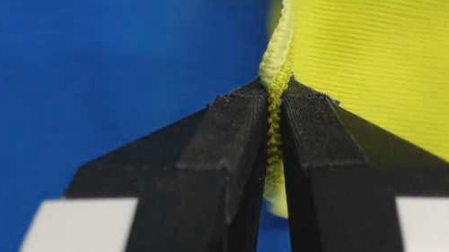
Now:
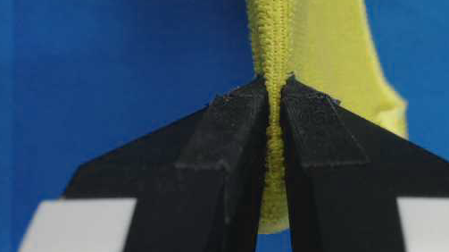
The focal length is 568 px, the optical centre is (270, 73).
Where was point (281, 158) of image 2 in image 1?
moved
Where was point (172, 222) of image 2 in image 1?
on the gripper
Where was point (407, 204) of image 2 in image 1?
on the gripper
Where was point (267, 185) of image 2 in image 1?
moved
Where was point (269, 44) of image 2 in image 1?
moved
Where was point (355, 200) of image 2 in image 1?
on the gripper
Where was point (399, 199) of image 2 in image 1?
on the gripper
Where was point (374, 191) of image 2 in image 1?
on the gripper
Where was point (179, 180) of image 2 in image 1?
on the gripper
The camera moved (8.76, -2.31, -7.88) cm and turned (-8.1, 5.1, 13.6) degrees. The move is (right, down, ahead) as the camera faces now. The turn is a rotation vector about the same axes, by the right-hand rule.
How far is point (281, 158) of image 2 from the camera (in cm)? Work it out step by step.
In image 1: it moved, so can't triangulate
Depth by eye ≈ 13.4 cm
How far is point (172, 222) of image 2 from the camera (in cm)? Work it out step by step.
In image 1: it moves with the camera, so can't triangulate
Depth by eye ≈ 7.3 cm
